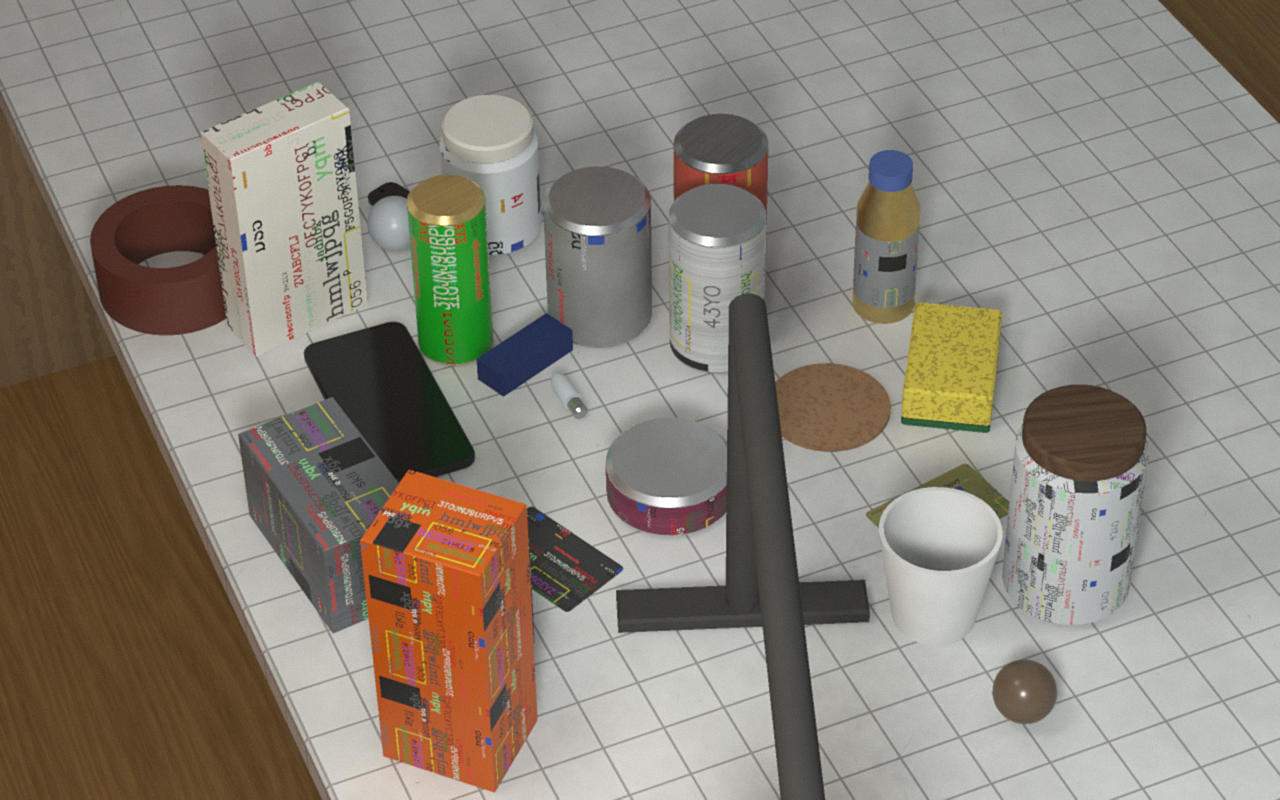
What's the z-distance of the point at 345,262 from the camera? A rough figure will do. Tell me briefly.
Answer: 7ft or so.
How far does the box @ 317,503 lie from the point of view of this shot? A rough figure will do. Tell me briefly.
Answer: Approximately 6ft.
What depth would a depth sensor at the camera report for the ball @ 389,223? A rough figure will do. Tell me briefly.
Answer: It's about 7ft away.
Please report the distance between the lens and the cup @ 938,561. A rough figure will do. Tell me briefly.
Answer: It's roughly 6ft from the lens.
